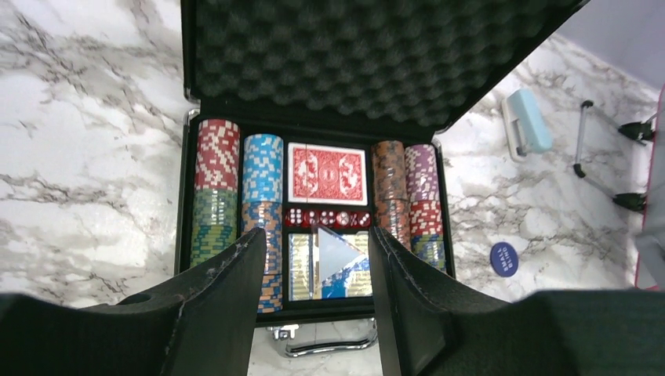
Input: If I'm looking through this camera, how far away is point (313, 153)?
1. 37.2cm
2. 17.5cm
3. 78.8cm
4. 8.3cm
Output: 1.
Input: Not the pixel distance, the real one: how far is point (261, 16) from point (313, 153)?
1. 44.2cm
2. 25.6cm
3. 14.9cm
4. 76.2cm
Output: 3.
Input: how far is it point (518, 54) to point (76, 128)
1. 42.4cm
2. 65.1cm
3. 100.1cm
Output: 1.
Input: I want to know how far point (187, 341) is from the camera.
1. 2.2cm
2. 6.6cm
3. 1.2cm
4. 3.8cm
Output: 2.
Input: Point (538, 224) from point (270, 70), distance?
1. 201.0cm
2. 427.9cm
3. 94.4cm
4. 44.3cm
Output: 4.
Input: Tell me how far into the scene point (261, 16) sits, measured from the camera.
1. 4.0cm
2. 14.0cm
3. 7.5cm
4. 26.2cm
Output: 4.
